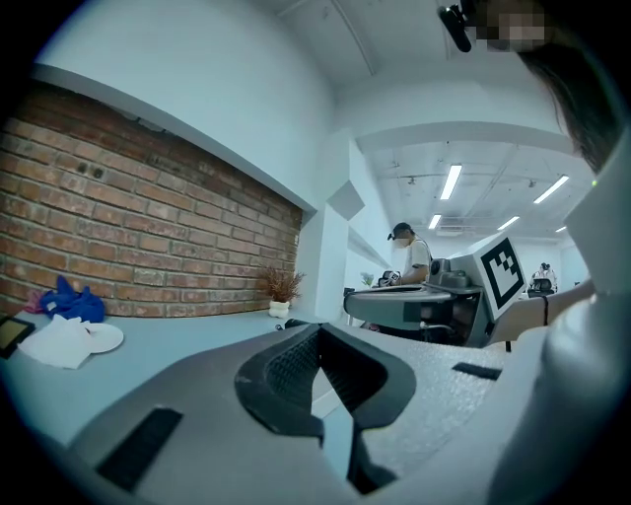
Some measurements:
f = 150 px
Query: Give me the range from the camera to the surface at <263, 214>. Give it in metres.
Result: Close to 0.789 metres.
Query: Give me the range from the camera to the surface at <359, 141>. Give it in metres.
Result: Close to 1.114 metres.
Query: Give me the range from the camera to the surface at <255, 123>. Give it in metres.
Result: Close to 0.541 metres.
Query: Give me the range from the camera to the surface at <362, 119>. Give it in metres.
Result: Close to 1.062 metres.
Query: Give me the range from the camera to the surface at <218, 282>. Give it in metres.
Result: Close to 0.582 metres.
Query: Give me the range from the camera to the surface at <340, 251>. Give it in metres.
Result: Close to 1.171 metres.
